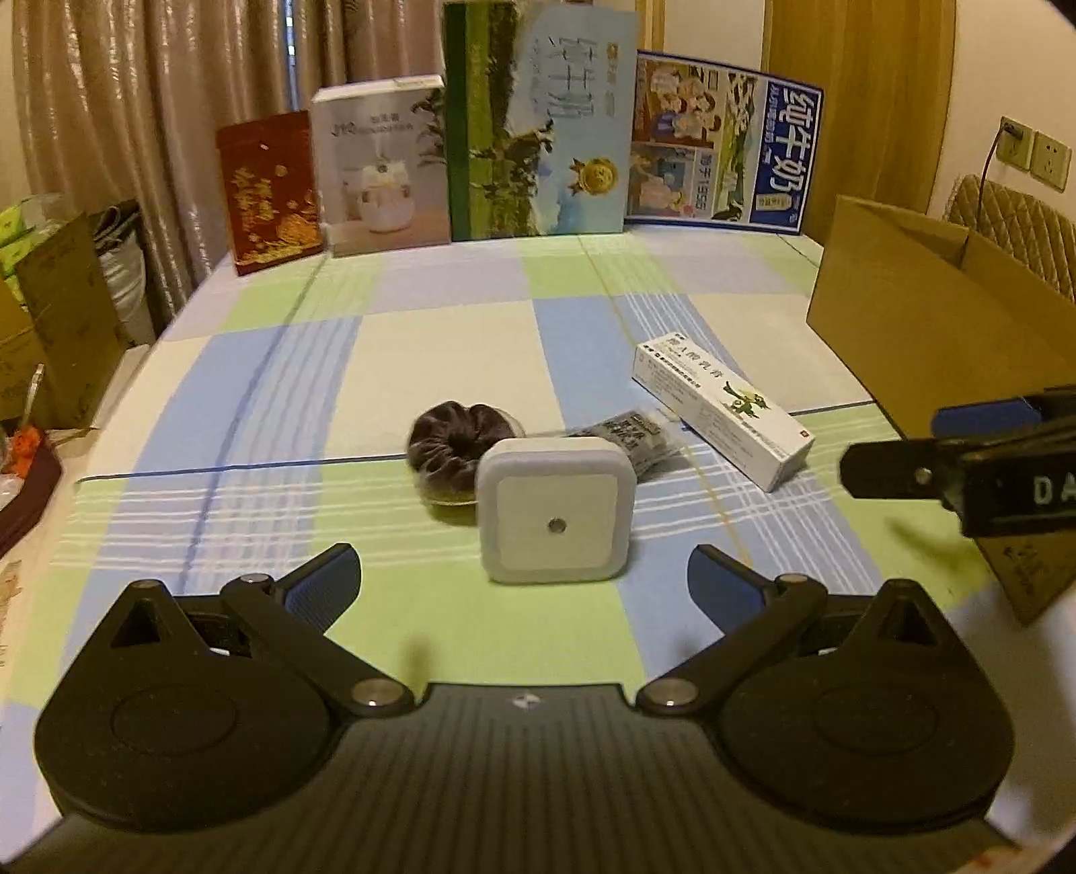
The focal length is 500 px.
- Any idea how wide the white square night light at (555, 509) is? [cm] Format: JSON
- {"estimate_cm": 6.4}
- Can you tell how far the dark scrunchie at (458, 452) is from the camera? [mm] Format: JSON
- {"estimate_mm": 252}
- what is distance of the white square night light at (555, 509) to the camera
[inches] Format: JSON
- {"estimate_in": 7.9}
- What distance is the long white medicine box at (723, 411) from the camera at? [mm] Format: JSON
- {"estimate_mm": 275}
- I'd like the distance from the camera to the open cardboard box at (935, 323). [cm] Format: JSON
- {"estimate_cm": 24.6}
